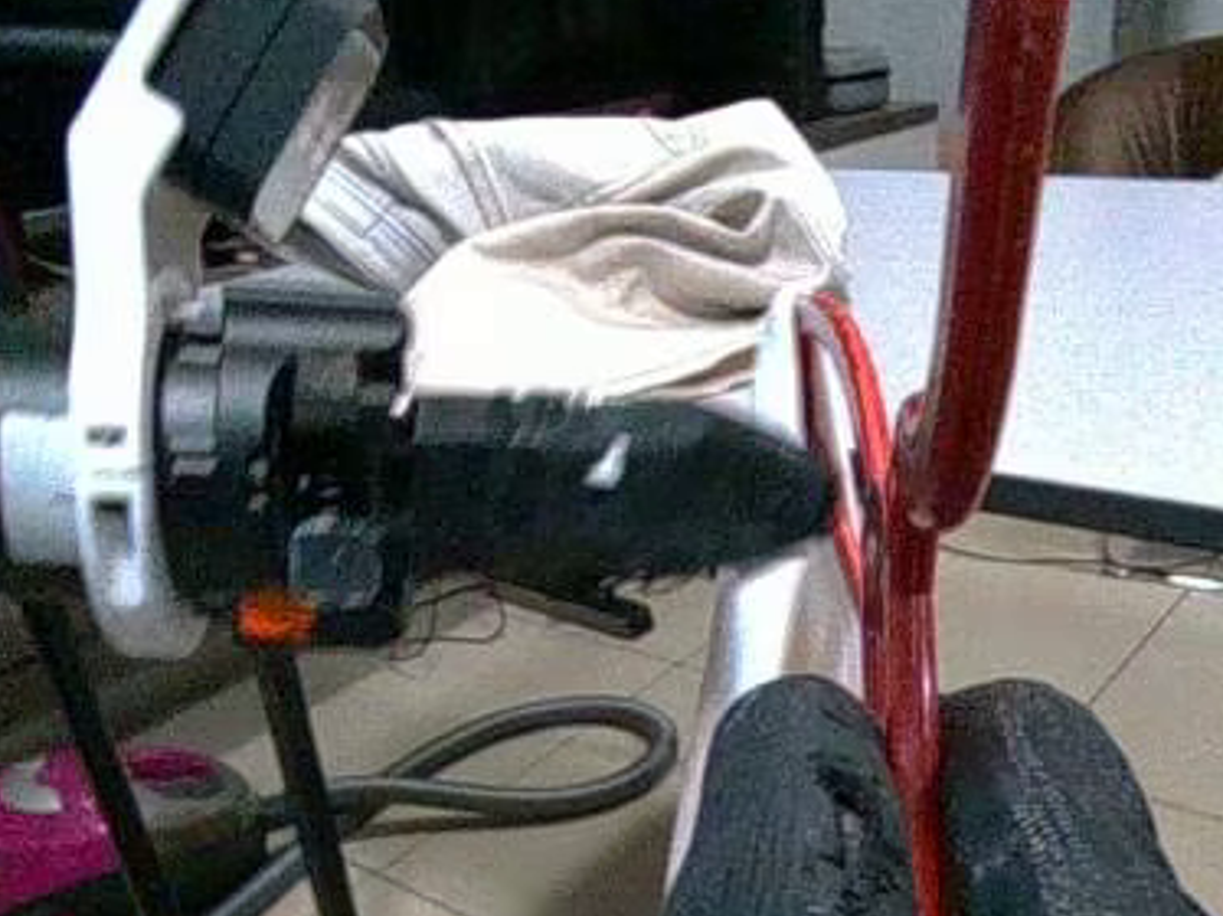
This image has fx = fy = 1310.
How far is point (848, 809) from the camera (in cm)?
7.1
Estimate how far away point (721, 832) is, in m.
0.072
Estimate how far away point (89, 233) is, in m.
0.212
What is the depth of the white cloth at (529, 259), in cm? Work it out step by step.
Actual span ≈ 29.7 cm
Edges: (343, 271), (842, 241)
Span in pixels = √((842 − 343)² + (271 − 241)²) = 500 px
Depth = focal length × actual span / span in pixels = 1310 × 29.7 / 500 = 77.8 cm
